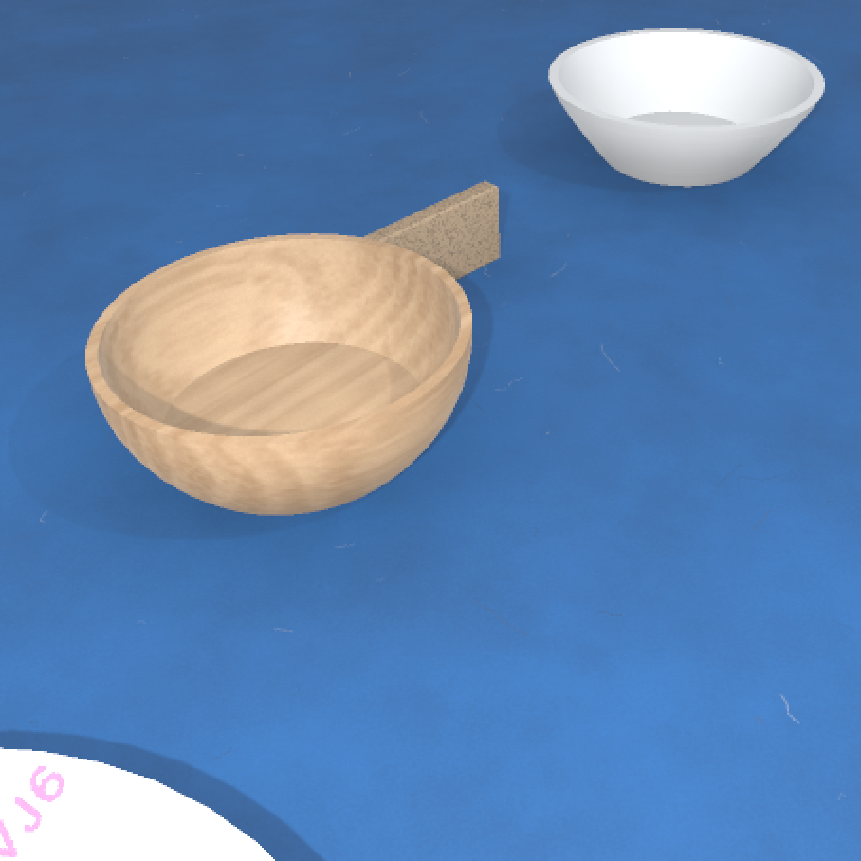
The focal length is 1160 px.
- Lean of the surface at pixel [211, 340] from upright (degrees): 30
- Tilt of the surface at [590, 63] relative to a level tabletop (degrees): 60
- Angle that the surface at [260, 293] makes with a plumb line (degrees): 19
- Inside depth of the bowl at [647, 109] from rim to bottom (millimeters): 31
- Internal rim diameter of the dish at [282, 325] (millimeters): 105
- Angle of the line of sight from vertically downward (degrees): 52
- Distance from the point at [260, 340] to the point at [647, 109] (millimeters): 246
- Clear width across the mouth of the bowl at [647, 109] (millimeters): 110
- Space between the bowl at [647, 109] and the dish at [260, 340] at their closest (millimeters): 131
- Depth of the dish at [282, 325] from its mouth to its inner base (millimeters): 34
